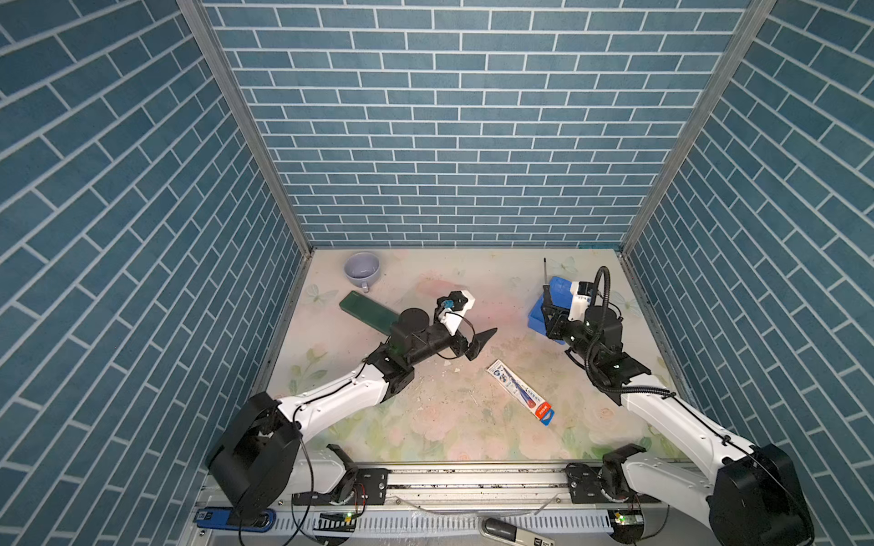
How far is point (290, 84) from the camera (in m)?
0.834
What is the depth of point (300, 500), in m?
0.734
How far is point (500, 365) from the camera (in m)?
0.928
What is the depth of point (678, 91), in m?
0.854
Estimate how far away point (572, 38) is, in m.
0.759
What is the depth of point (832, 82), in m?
0.588
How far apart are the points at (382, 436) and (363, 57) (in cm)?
91.2
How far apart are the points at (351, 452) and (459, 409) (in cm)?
27.9
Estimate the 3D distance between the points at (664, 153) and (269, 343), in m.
1.318
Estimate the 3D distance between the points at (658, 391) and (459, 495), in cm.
48.5
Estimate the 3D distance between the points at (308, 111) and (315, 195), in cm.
27.4
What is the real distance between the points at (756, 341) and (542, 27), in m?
0.834
